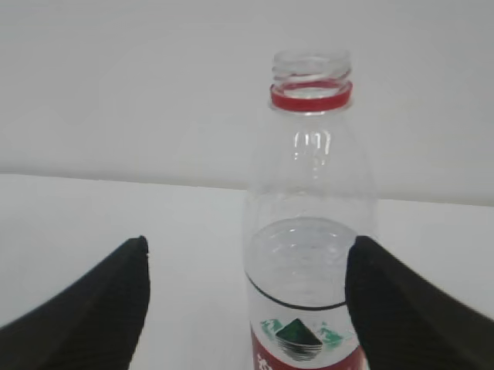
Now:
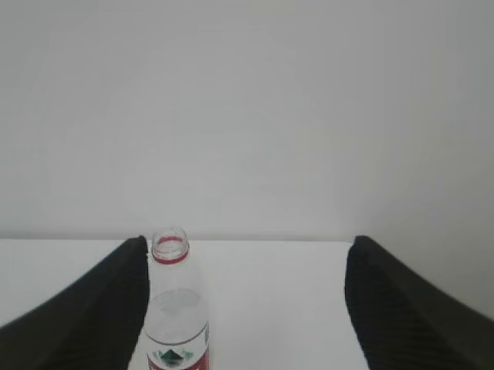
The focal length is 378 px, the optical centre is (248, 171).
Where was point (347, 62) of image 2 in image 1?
out of view
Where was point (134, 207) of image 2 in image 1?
[243, 146]
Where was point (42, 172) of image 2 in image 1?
[136, 96]
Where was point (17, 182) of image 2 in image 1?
[111, 110]
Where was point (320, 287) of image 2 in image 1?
out of view
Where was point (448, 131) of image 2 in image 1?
out of view
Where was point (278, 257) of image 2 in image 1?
[455, 224]
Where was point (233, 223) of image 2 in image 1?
[378, 173]
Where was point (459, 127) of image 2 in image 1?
out of view
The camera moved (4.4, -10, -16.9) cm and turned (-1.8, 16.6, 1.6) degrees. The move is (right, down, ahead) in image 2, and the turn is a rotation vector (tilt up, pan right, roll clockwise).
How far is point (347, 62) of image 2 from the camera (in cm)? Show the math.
Same point in image 1: out of view, so can't triangulate
Depth by eye ≈ 49.5 cm
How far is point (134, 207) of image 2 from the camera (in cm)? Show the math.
Same point in image 1: (243, 146)
Lens distortion: small
With the camera's turn undone = (243, 146) rotated by (1.8, -16.6, -1.6) degrees = (129, 134)
Shift in y = 134 - 207 = -73 px
Pixels from centre = 134 - 171 = -37 px
Depth = (focal length × move down - pixels from centre × move ahead) / shift = (378 × (-10) - (-37) × (-16.9)) / (-73) = (-3780 - 625.3) / (-73) = -4405.3 / (-73) = 60.3 cm
